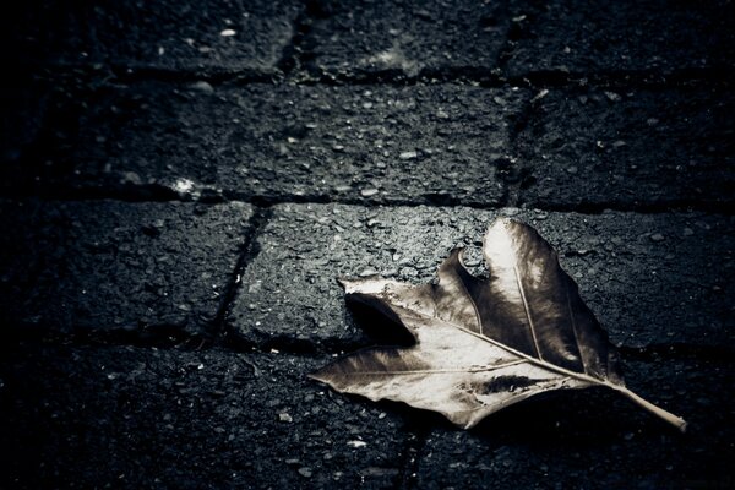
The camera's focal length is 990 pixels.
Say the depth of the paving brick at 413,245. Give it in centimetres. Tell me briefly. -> The depth of the paving brick at 413,245 is 41.8 cm.
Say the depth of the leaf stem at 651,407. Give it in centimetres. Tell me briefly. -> The depth of the leaf stem at 651,407 is 33.2 cm.
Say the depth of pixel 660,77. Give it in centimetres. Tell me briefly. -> The depth of pixel 660,77 is 48.1 cm.
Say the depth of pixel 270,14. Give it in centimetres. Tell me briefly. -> The depth of pixel 270,14 is 56.6 cm.
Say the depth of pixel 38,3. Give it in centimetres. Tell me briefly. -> The depth of pixel 38,3 is 60.4 cm.
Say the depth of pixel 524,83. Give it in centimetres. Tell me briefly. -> The depth of pixel 524,83 is 49.3 cm.
